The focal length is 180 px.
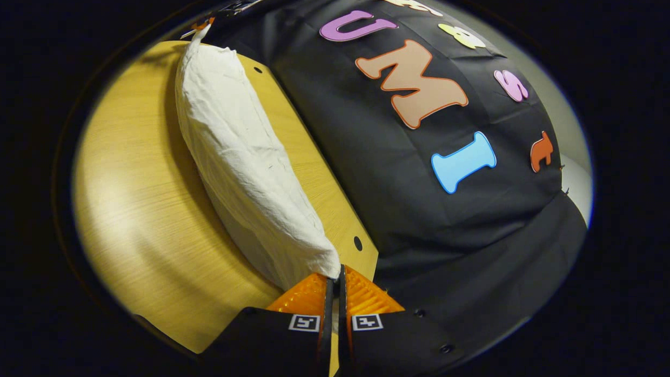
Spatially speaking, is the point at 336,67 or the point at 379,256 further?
the point at 379,256

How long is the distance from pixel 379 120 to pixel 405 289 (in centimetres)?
86.1

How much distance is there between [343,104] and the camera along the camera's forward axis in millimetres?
609

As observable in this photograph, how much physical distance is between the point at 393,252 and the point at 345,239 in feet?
1.08

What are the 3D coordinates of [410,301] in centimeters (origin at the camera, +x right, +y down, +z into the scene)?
(35.0, 58.8, 58.5)

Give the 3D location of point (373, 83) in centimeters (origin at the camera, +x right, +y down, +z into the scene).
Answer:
(14.5, -45.4, 53.5)

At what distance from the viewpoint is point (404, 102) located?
51.7 centimetres

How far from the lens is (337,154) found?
0.67m

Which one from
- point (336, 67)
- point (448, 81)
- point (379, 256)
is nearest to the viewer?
point (448, 81)

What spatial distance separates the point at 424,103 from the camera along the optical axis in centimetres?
48.8

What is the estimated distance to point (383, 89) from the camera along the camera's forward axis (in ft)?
1.74

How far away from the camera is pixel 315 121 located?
0.68m

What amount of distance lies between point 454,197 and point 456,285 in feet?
1.52

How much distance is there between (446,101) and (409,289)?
93.1cm

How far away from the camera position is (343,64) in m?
0.54

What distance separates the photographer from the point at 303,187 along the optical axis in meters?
0.46

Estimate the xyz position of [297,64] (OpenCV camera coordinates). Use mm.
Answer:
(-177, -677, 615)

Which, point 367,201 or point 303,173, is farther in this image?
point 367,201

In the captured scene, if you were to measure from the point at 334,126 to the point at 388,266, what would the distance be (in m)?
0.73

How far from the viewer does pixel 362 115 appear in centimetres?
59.6

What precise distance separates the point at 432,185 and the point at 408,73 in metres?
0.48

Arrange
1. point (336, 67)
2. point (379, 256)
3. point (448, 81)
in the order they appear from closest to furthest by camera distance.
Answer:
point (448, 81)
point (336, 67)
point (379, 256)

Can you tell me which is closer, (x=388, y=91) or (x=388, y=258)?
(x=388, y=91)
